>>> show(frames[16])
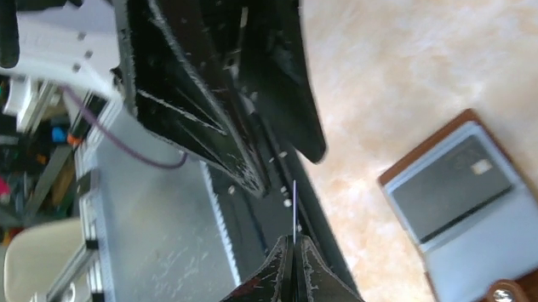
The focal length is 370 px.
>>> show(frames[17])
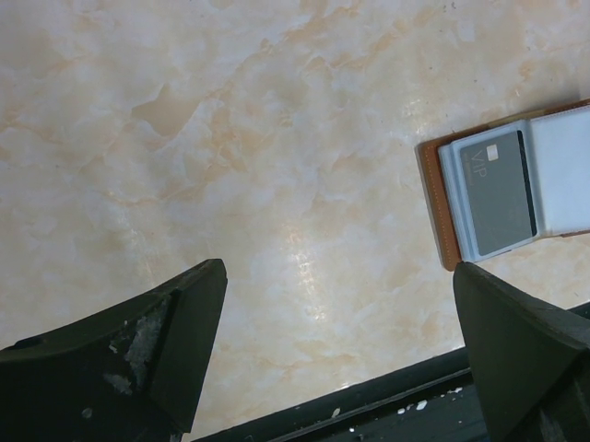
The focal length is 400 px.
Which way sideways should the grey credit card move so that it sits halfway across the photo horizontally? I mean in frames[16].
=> Left
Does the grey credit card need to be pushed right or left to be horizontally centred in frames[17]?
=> Left
